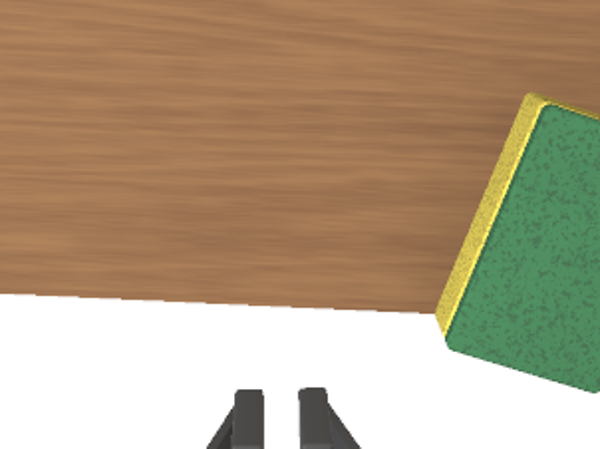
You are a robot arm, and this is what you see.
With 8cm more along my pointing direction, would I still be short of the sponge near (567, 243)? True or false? True
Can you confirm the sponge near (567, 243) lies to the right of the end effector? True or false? True
